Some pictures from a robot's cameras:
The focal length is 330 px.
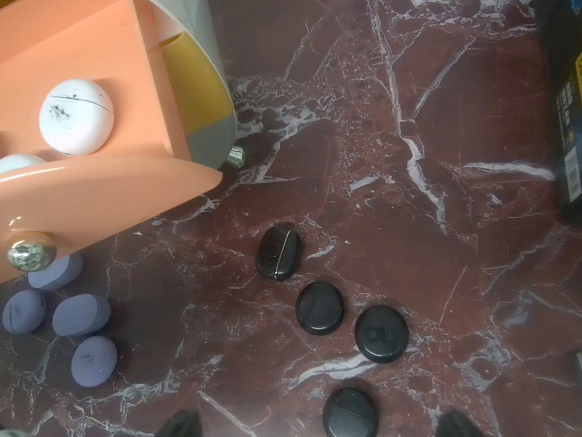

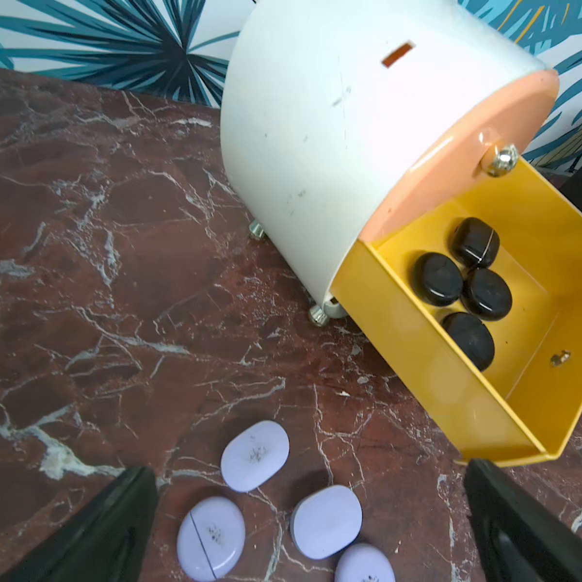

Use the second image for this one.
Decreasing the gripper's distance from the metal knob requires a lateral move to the right.
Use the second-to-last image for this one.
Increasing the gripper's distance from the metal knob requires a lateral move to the right.
